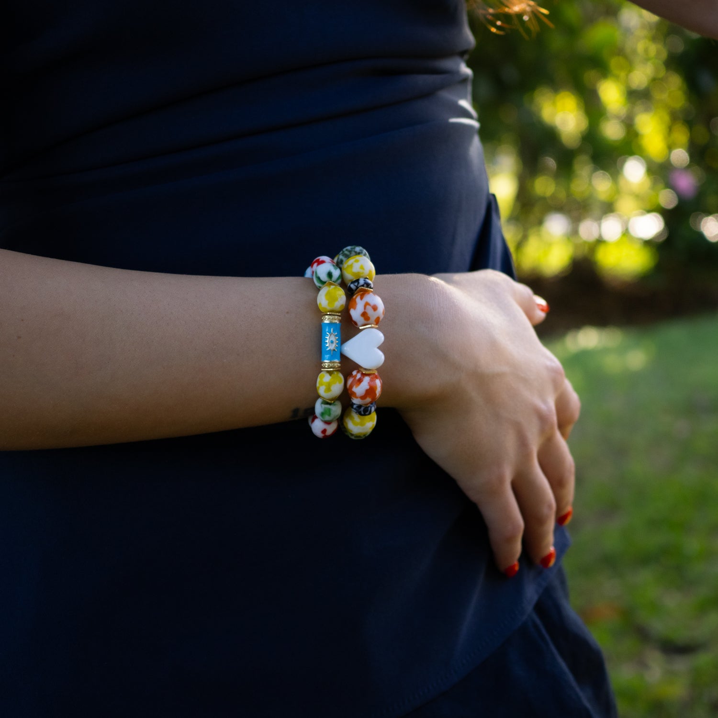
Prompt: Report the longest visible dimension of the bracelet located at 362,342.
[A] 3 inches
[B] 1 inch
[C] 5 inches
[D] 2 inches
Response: A

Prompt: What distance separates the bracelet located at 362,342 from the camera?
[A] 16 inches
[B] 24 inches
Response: A

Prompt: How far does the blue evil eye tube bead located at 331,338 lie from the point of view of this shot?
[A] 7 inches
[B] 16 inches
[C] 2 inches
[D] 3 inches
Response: B

